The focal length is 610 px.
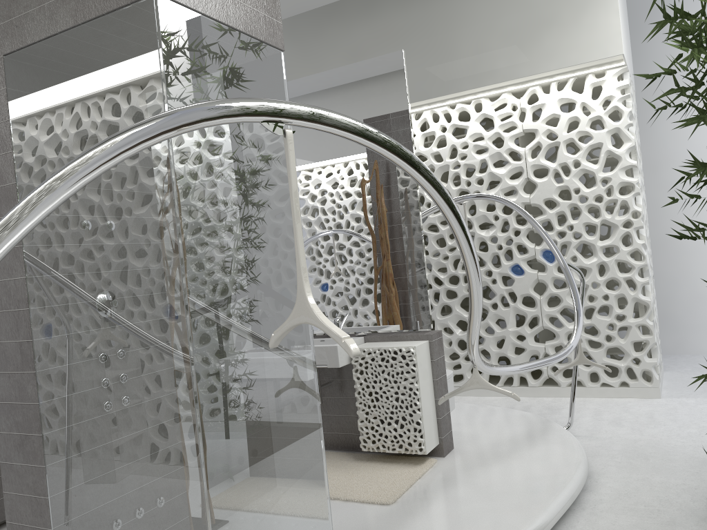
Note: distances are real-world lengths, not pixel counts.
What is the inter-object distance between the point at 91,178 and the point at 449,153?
218 inches

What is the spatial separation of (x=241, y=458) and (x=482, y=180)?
512 cm

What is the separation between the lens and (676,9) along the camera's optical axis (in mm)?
2704

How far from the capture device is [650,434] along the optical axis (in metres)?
4.69

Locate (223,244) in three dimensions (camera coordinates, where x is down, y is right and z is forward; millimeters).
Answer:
(-78, -500, 2350)

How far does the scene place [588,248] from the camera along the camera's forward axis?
22.9 ft

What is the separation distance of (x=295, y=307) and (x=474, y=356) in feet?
5.79

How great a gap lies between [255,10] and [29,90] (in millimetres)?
994

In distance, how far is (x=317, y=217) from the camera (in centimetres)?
470

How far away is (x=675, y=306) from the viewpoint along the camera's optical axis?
761cm

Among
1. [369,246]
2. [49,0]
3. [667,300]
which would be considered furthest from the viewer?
[667,300]

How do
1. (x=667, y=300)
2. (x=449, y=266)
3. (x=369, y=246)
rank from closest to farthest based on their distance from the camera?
(x=369, y=246) → (x=449, y=266) → (x=667, y=300)

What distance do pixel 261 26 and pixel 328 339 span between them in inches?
95.5

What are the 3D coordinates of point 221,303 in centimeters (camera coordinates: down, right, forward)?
(15, -50, 231)

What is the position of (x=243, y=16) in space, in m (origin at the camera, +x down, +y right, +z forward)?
(-1.05, -0.47, 2.59)

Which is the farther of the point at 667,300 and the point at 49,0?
the point at 667,300

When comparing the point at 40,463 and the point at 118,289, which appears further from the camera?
the point at 40,463

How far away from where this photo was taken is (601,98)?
5801 mm

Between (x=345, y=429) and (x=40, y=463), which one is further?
(x=345, y=429)

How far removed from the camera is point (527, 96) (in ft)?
20.1

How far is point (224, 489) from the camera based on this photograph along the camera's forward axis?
2.23 meters

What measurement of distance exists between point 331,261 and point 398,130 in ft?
3.61

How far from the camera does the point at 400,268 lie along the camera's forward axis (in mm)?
4401
